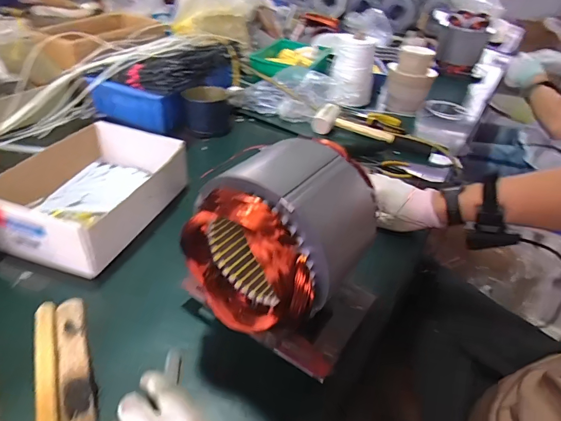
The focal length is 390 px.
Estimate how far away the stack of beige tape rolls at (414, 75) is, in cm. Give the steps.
Edge pixels: (411, 45), (411, 115)
Actual span ≈ 17.6 cm
Span in the image = 115 − 45 = 70 px
Depth = focal length × actual span ÷ span in the image = 390 × 17.6 ÷ 70 = 98.1 cm
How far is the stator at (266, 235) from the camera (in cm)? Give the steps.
Edge pixels: (194, 282), (368, 179)
Actual span ≈ 20.1 cm
Span in the image = √((368 − 194)² + (282 − 179)²) = 202 px
Depth = focal length × actual span ÷ span in the image = 390 × 20.1 ÷ 202 = 38.8 cm
